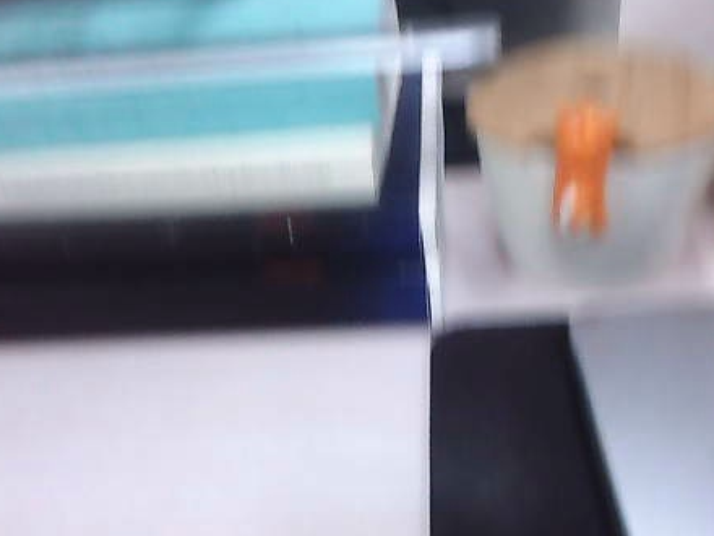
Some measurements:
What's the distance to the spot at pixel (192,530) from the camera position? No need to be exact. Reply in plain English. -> The distance from the camera to the spot at pixel (192,530) is 24 cm.
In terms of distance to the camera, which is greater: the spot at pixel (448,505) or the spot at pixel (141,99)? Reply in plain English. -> Given the spot at pixel (448,505) and the spot at pixel (141,99), the farther one from the lens is the spot at pixel (141,99).
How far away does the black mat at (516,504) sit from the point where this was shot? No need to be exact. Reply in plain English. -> From the viewpoint of this photo, the black mat at (516,504) is 23 cm away.
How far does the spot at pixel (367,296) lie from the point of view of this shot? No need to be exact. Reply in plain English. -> The distance between the lens and the spot at pixel (367,296) is 31 cm.
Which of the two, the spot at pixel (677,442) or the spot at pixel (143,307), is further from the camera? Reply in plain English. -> Of the spot at pixel (677,442) and the spot at pixel (143,307), the one with the larger depth is the spot at pixel (143,307).
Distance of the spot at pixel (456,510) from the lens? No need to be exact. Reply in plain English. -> The z-distance from the camera to the spot at pixel (456,510) is 23 cm.
